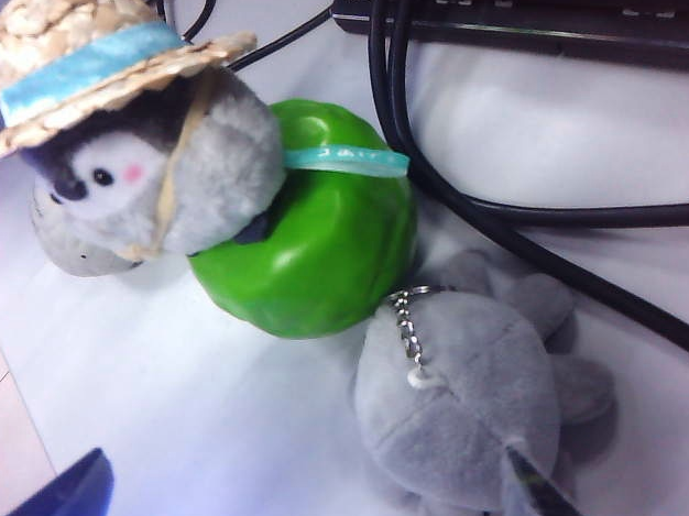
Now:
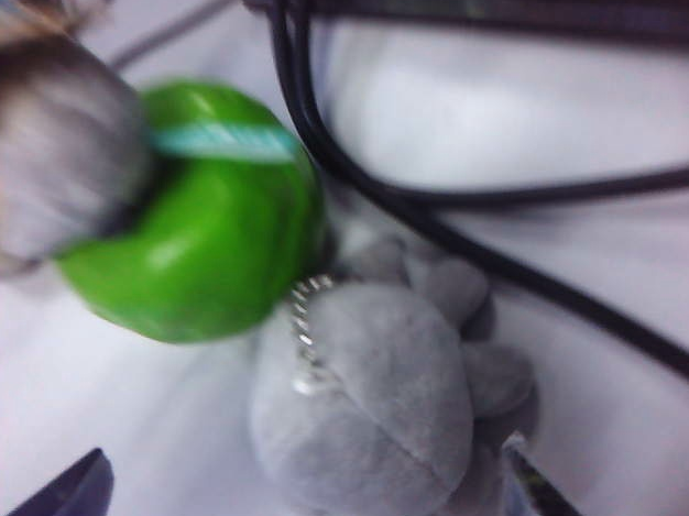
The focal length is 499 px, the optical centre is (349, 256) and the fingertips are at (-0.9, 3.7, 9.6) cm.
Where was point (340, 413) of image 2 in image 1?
[444, 407]
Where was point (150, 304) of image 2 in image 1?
[271, 300]
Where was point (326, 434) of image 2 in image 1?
[431, 424]
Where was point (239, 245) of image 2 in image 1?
[350, 251]
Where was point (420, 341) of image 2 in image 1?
[516, 348]
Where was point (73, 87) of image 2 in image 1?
[239, 113]
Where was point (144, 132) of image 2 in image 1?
[283, 150]
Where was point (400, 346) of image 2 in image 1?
[498, 351]
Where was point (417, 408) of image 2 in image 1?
[514, 408]
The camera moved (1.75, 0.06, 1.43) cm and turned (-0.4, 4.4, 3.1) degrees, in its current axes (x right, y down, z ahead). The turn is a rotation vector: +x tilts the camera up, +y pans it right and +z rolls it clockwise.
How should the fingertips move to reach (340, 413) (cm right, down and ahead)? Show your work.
In image 1: (444, 407)
Lens distortion: small
With the camera's turn undone = (444, 407) rotated by (0.4, -4.4, -3.1) degrees = (412, 397)
Disparity in x = 412 - 340 = 72 px
Pixels from centre = 412 - 349 = 63 px
Depth = (focal length * move right - pixels from centre * move ahead) / disparity = (499 * 1.75 - 63 * 1.43) / 72 = (873.25 - 90.09) / 72 = 783.16 / 72 = 10.9 cm
Right of the camera = (x - centre x) * depth / focal length = (340 - 349) * 10.9 / 499 = -0.2 cm
Down from the camera = (y - centre y) * depth / focal length = (413 - 256) * 10.9 / 499 = 3.4 cm
From the fingertips = (right, down, depth) - fingertips = (-0.2, 3.4, 10.9) - (-0.9, 3.7, 9.6) = (0.7, -0.3, 1.3) cm
Would the fingertips close on that exact spot? maybe
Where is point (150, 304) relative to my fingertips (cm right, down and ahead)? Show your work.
In image 1: (271, 300)
Lens distortion: small
With the camera's turn undone = (271, 300) rotated by (0.4, -4.4, -3.1) degrees = (234, 302)
Disparity in x = 234 - 150 = 84 px
Pixels from centre = 234 - 349 = -115 px
Depth = (focal length * move right - pixels from centre * move ahead) / disparity = (499 * 1.75 - (-115) * 1.43) / 84 = (873.25 - (-164.45)) / 84 = 1037.7 / 84 = 12.4 cm
Right of the camera = (x - centre x) * depth / focal length = (150 - 349) * 12.4 / 499 = -4.9 cm
Down from the camera = (y - centre y) * depth / focal length = (304 - 256) * 12.4 / 499 = 1.2 cm
From the fingertips = (right, down, depth) - fingertips = (-4.9, 1.2, 12.4) - (-0.9, 3.7, 9.6) = (-4.0, -2.5, 2.8) cm
Would the fingertips close on that exact spot? no
